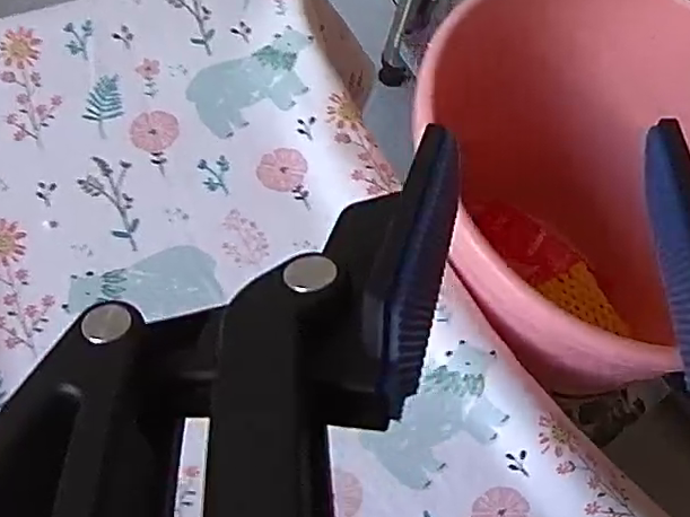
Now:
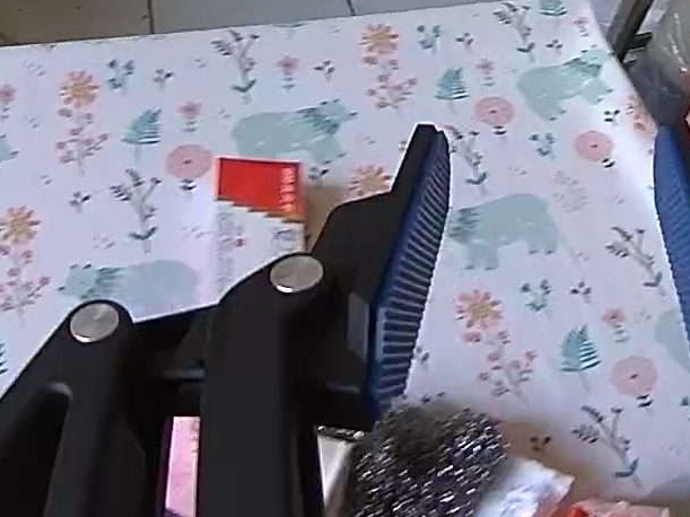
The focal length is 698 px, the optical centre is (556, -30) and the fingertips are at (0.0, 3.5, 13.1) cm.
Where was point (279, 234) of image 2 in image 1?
out of view
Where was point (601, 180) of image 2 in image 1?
[288, 219]
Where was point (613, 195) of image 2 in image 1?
[303, 240]
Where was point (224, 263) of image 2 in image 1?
out of view
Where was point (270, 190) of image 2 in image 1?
out of view
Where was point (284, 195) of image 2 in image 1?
out of view
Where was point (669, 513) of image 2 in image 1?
out of view
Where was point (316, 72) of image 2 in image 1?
out of view
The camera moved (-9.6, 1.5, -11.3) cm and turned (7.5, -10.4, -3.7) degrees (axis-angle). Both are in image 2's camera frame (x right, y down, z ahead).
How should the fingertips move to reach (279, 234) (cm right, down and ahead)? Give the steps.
Same point in image 1: out of view, so can't triangulate
Estimated depth ≈ 26.4 cm
Right of the camera ≈ -11.7 cm
Down from the camera ≈ 11.2 cm
From the fingertips = (right, down, depth) - fingertips = (-11.7, 11.2, 26.4) - (0.0, 3.5, 13.1) = (-11.7, 7.7, 13.3) cm
Between the fingers? no
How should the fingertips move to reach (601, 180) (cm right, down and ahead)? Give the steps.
Same point in image 1: (288, 219)
Lens distortion: too large to triangulate
Estimated depth ≈ 37.5 cm
Right of the camera ≈ 2.5 cm
Down from the camera ≈ 11.7 cm
From the fingertips = (right, down, depth) - fingertips = (2.5, 11.7, 37.5) - (0.0, 3.5, 13.1) = (2.5, 8.2, 24.4) cm
Between the fingers? no
